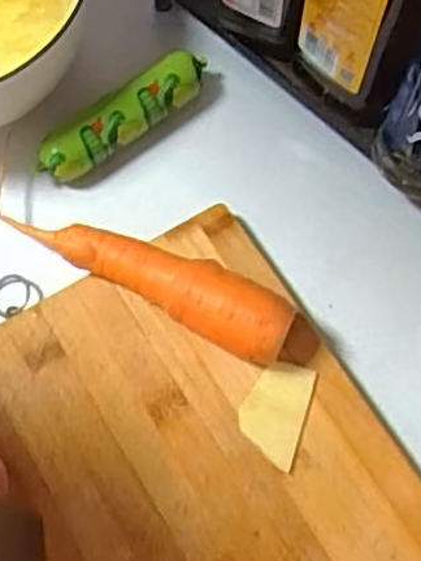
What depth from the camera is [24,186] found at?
50.9 centimetres

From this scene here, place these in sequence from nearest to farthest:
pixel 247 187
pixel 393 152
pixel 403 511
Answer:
1. pixel 403 511
2. pixel 393 152
3. pixel 247 187

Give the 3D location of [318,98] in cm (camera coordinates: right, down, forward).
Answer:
(7.4, -12.4, 52.9)

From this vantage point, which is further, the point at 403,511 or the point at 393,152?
the point at 393,152

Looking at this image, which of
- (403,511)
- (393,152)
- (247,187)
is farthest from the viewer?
(247,187)

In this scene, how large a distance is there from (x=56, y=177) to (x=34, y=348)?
115 millimetres

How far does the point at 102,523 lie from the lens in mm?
423

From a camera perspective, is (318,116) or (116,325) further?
(318,116)

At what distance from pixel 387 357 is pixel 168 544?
172 mm

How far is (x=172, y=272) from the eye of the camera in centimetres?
44.7

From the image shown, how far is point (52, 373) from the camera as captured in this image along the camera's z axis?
456 mm

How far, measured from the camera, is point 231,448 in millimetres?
439

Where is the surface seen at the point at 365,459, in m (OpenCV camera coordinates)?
(0.087, 0.100, 0.436)

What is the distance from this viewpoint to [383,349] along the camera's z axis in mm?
480

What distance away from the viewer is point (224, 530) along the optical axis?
42.2 cm

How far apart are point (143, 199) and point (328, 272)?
0.131 metres

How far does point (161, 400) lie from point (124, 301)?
0.213ft

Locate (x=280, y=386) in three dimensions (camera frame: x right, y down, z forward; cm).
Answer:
(4.0, 6.1, 45.0)

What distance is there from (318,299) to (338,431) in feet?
0.291

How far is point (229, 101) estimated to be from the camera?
54.4 centimetres

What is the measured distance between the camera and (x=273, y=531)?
422 millimetres

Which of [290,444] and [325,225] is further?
[325,225]

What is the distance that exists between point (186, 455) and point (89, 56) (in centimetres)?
32.6
